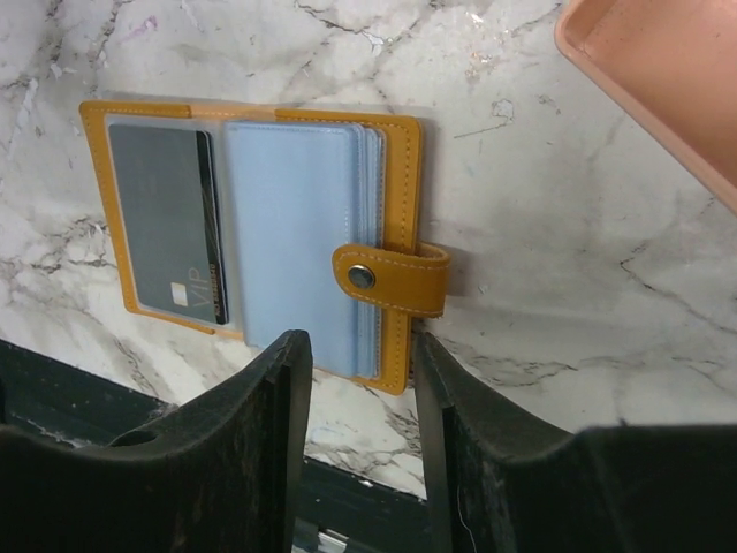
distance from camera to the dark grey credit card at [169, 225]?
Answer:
21.9 centimeters
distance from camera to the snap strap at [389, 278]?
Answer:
16.3 centimeters
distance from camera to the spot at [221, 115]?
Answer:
19.5 centimeters
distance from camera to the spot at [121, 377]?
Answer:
29.9 centimeters
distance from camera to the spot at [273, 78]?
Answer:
18.6 centimeters
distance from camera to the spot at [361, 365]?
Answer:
19.3 centimeters
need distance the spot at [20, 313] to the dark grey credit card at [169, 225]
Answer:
18.9 centimeters
